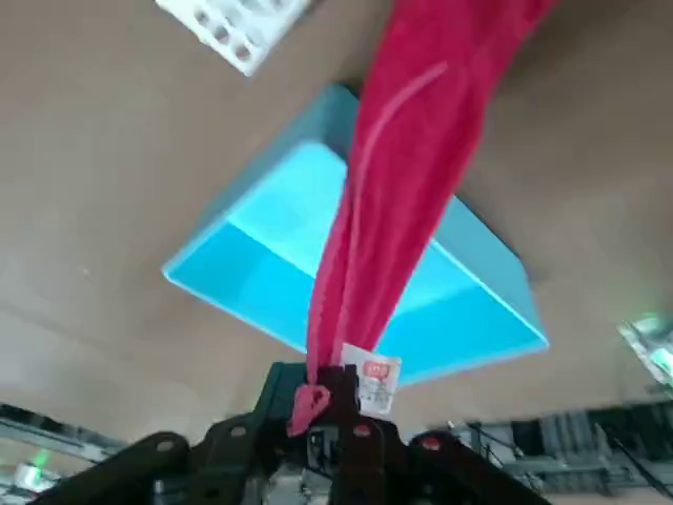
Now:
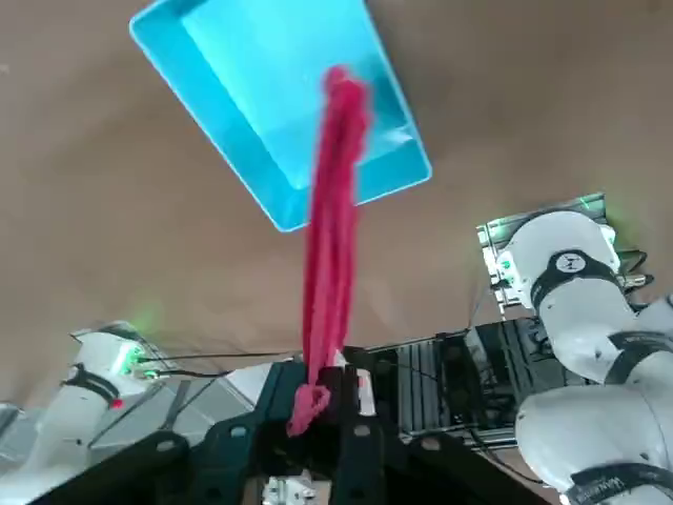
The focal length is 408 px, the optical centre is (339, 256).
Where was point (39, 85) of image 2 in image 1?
[116, 278]
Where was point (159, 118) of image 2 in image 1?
hidden
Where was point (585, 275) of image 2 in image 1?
out of view
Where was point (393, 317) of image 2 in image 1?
[520, 399]
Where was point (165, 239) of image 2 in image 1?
[264, 362]
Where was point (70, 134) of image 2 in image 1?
[154, 305]
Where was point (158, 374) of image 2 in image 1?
hidden
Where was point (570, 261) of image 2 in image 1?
out of view
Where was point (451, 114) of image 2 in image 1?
[560, 236]
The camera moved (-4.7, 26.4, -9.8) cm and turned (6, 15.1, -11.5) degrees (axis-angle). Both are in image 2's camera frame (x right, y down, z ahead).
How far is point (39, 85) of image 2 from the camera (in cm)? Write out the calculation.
Same point in image 1: (116, 278)
Lens distortion: small
Corrected for the turn = (116, 278) rotated by (-6, -15.1, 11.5) degrees = (-58, 263)
Disparity in y = 263 - 85 = 178 px
Pixels from centre = 263 - 256 = 7 px
Depth = (focal length * move down - pixels from centre * move ahead) / disparity = (408 * 26.4 - 7 * (-9.8)) / 178 = (10771.2 - (-68.6)) / 178 = 10839.8 / 178 = 60.9 cm
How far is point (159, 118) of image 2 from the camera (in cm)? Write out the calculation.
Same point in image 1: hidden, so can't triangulate
Estimated depth: about 62.1 cm
